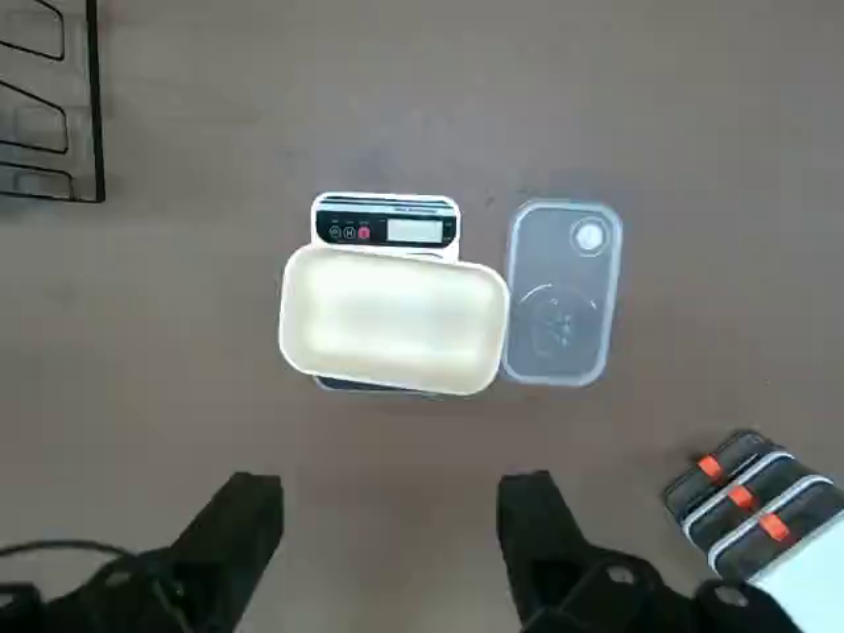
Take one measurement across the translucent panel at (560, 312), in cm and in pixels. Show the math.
Actual size ~ 19.5 cm
Edge pixels: (556, 386), (567, 200)
Apparent size = sqrt((567 - 556)**2 + (386 - 200)**2) = 186 px
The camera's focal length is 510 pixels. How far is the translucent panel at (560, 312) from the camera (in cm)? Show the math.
Distance = focal length * actual size / apparent size = 510 * 19.5 / 186 = 53.5 cm
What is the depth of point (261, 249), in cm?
53.1
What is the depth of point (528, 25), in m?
0.48
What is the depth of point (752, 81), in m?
0.49
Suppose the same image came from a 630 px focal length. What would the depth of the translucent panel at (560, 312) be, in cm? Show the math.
Distance = focal length * actual size / apparent size = 630 * 19.5 / 186 = 66.0 cm
